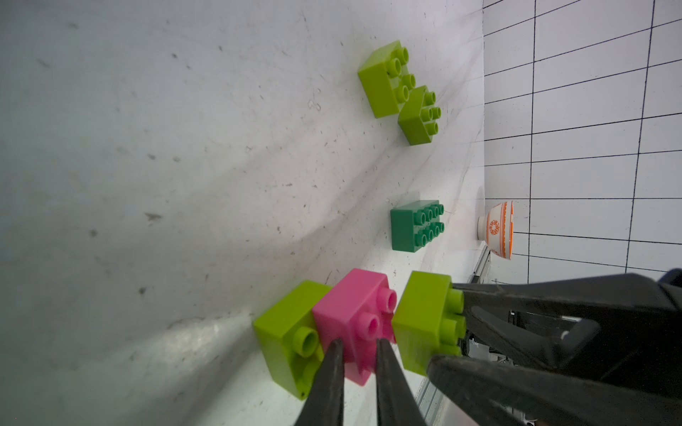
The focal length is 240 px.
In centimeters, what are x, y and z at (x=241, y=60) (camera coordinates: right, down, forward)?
(-4.1, -5.4, 9.0)

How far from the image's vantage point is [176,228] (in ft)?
0.25

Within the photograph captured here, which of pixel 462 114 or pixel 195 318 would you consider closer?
pixel 195 318

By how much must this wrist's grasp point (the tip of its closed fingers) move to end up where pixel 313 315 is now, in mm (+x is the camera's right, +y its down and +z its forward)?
(-15, -12, 3)

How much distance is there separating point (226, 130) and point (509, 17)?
26.93 inches

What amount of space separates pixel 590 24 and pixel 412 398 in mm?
687

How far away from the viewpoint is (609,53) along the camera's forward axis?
439mm

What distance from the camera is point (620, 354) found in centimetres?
10.2

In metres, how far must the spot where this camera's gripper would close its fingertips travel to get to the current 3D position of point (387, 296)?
0.03

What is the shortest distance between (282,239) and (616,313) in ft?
0.46

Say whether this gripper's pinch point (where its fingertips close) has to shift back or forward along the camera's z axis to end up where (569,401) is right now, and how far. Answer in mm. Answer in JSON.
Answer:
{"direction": "back", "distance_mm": 21}

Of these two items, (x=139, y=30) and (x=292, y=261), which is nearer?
(x=139, y=30)

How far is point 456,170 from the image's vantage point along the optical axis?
367 mm

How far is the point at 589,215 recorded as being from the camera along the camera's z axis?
50.1cm

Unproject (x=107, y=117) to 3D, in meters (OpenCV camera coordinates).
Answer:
(-0.063, -0.023, 0.062)

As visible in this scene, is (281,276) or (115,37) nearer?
(115,37)

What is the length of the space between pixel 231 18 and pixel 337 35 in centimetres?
6.6

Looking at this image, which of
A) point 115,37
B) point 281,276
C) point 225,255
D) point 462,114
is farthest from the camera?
point 462,114

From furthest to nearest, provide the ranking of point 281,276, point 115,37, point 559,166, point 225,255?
point 559,166, point 281,276, point 225,255, point 115,37

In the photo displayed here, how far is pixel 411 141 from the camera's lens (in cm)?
21.1

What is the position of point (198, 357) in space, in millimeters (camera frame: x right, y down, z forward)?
(-52, 46, 82)

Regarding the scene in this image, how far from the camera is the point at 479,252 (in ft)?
1.78

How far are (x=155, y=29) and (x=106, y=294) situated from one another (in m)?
0.07

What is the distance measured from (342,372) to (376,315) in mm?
30

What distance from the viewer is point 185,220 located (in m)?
0.08

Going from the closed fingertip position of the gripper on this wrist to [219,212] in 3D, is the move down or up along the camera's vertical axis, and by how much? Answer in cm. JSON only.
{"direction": "up", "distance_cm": 5.1}

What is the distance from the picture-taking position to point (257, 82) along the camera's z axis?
0.10 metres
